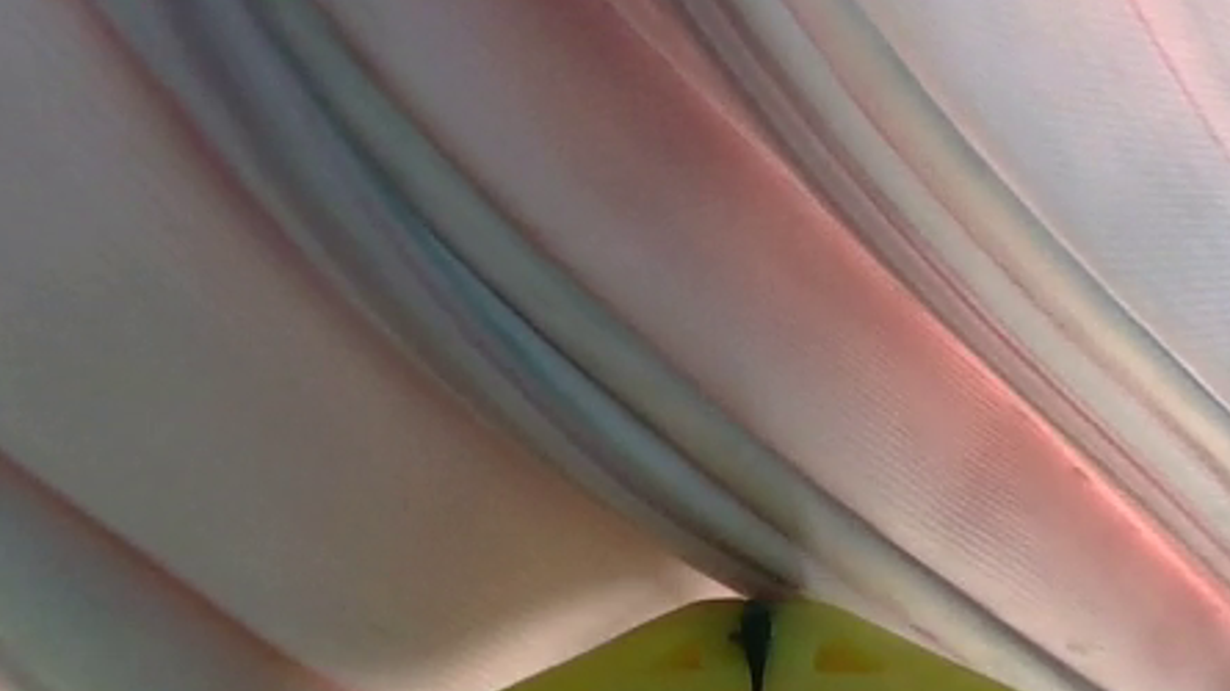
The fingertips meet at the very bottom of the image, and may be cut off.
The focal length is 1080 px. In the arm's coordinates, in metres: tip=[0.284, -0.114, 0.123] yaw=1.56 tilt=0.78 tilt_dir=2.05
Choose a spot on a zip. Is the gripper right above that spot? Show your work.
Zip: at (355, 244)
Spot straight below the gripper: (677, 614)
Error right in the image ≈ -0.025 m
Error up in the image ≈ 0.037 m
Image right, in the arm's axes = (cos(yaw), sin(yaw)) = (cos(1.56), sin(1.56)) = (0.011, 1.000)
Image up, in the arm's axes = (-sin(yaw), cos(yaw)) = (-1.000, 0.011)
Move = error right × image right + error up × image up = -0.025 × (0.011, 1.000) + 0.037 × (-1.000, 0.011) = (-0.037, -0.025) m
Target = tip + move = (0.284, -0.114) + (-0.037, -0.025) = (0.247, -0.139) m
Length of the move = √((-0.037)² + (-0.025)²) = 0.045 m
Lined up (within 0.02 m)? 0.045 ≥ 0.02, so no
